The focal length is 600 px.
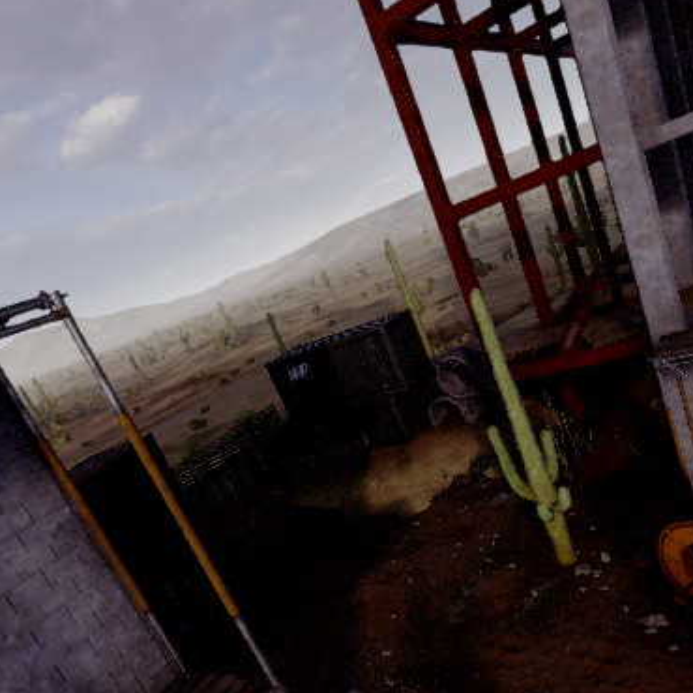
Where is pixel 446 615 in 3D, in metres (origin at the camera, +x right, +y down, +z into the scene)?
(2.15, 5.74, 11.85)

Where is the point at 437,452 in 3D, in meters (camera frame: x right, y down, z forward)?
(3.38, 3.94, 21.19)

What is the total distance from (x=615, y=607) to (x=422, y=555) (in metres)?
5.78

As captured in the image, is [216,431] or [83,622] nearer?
[83,622]

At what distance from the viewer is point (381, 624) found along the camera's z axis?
513 inches

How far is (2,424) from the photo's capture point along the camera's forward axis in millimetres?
6026

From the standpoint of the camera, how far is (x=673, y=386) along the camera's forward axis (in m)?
12.2

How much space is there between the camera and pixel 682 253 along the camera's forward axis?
48.9 ft

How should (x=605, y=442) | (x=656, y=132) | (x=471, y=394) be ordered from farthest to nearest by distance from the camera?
(x=471, y=394) → (x=605, y=442) → (x=656, y=132)

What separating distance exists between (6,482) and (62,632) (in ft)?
5.11

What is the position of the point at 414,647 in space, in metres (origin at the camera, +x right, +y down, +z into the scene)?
(1.44, 6.28, 11.57)

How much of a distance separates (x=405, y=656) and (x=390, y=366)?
41.0ft

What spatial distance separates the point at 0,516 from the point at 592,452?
1362 cm

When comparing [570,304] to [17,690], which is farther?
[570,304]

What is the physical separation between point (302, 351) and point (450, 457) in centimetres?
799

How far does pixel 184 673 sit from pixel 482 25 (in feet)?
52.9

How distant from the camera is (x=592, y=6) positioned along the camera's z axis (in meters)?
11.2

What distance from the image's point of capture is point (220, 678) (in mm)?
5954

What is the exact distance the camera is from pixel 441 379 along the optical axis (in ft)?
76.6

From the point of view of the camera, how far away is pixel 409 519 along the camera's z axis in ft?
58.7

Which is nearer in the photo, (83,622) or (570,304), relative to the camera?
(83,622)

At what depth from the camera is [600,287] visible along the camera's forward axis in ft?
66.6

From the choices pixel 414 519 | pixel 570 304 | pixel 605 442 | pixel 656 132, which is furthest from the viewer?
pixel 570 304
